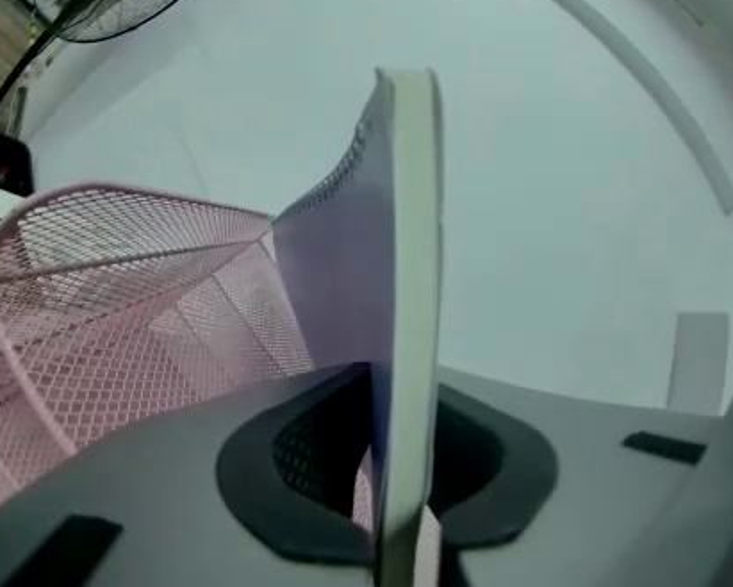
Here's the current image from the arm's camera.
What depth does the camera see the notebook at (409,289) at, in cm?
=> 6.4 cm
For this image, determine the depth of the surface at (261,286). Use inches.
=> 13.5 in
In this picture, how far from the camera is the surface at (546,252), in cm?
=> 44.5 cm
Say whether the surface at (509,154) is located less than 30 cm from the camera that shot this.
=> no
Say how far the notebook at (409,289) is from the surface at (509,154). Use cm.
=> 54.4 cm
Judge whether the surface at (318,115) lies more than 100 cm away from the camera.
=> no
